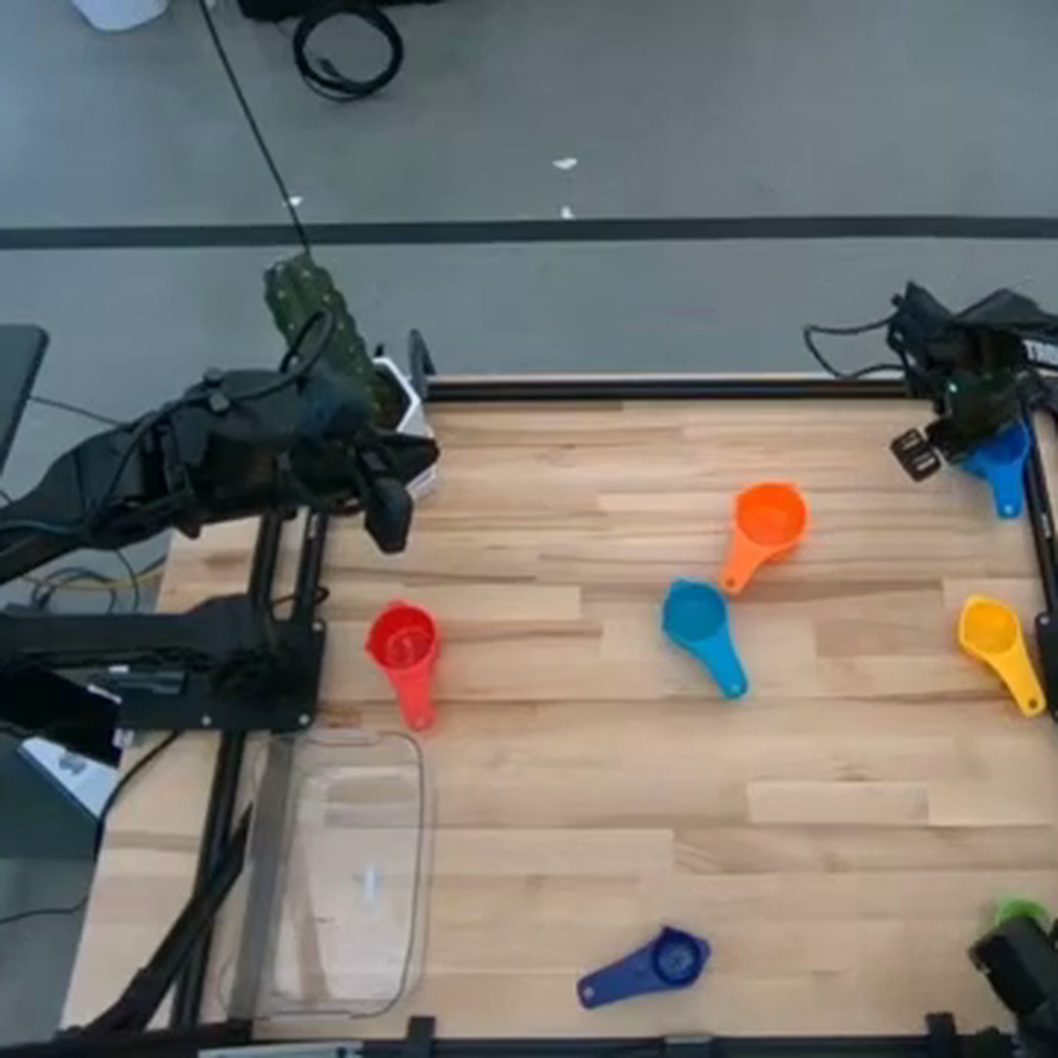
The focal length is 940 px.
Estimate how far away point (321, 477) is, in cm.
73.5
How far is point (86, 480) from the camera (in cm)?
64.8
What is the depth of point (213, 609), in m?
0.897
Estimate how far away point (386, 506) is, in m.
0.712
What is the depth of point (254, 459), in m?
0.658
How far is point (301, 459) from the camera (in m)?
0.717
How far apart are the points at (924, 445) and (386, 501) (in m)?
0.601
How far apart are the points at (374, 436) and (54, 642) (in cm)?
32.7
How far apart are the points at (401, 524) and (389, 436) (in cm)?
11.1
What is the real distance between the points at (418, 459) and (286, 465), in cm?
11.7
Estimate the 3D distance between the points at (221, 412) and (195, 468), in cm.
5.5
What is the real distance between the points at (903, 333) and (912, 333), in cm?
1.1
